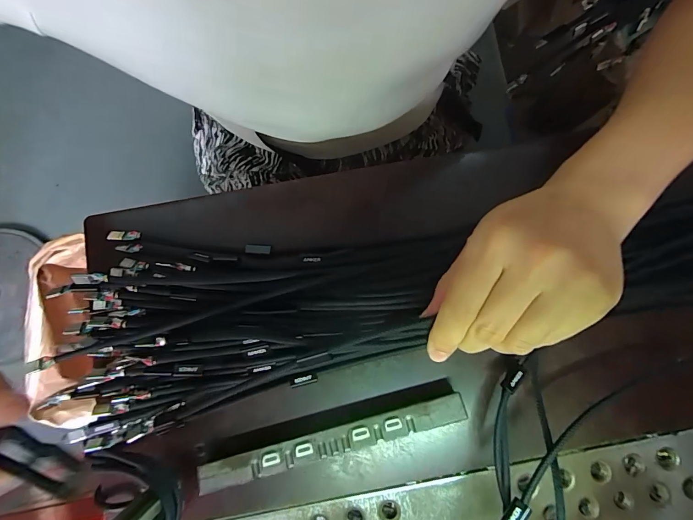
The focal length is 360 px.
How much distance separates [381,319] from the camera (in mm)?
236

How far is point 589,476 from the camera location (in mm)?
249

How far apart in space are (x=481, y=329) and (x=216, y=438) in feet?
0.645

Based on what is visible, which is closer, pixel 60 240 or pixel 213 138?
pixel 213 138

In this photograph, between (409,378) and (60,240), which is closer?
(409,378)

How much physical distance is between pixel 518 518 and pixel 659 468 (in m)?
0.133

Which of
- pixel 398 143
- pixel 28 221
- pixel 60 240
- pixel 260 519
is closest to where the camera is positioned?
pixel 260 519

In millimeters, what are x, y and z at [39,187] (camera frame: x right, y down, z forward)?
(-976, -230, 1149)

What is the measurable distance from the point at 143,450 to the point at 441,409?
20.8 cm

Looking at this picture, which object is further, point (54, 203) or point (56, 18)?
point (54, 203)

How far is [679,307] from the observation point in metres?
0.279

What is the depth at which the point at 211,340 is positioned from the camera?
228 millimetres

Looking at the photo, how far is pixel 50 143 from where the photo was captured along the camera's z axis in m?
1.184

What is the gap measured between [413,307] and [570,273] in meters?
0.095

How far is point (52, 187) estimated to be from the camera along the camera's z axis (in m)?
1.189

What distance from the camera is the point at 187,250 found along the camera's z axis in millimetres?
263

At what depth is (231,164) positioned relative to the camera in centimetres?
41.1

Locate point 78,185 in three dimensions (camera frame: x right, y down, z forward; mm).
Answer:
(-940, -261, 1268)

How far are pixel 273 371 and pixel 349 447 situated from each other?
70 millimetres

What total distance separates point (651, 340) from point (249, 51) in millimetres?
324

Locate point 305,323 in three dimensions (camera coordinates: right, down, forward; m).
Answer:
(-0.027, 0.042, 0.239)

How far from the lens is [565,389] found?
25.7 centimetres

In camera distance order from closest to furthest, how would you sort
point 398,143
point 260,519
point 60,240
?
1. point 260,519
2. point 398,143
3. point 60,240
